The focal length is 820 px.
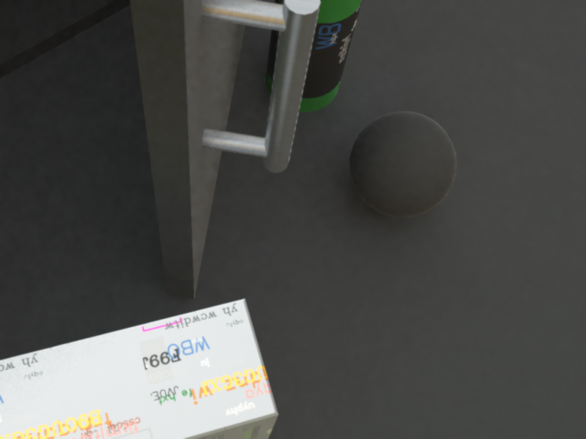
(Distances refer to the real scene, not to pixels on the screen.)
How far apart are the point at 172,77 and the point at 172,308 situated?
8.03 inches

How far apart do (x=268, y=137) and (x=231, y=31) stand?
94 millimetres

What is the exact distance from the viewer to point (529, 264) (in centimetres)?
45.3

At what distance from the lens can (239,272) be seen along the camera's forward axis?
1.426ft

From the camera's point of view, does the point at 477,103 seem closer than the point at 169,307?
No

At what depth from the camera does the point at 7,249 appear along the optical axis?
0.43 meters

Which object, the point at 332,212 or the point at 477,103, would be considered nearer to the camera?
the point at 332,212

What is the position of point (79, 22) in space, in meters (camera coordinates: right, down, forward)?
(-0.125, -0.115, 0.478)

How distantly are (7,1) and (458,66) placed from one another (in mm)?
271

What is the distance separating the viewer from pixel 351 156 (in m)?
0.43

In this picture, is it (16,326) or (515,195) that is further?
(515,195)

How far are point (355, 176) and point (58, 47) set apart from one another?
195 mm

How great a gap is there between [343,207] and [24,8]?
0.22 meters

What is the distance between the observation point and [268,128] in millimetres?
311

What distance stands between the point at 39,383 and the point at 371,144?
23.3cm

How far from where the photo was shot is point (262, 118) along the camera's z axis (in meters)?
0.47

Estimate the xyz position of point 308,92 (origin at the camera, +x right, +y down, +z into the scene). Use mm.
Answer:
(8, -71, 460)

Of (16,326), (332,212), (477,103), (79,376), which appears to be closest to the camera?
(79,376)

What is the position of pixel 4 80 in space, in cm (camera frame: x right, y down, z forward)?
(-16.5, -7.9, 46.8)

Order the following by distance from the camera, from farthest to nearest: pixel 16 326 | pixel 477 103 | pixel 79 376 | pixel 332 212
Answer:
pixel 477 103, pixel 332 212, pixel 16 326, pixel 79 376

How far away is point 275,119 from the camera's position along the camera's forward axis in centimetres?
30.1

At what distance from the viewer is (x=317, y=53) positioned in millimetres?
426

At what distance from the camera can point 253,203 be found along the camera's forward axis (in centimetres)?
45.2
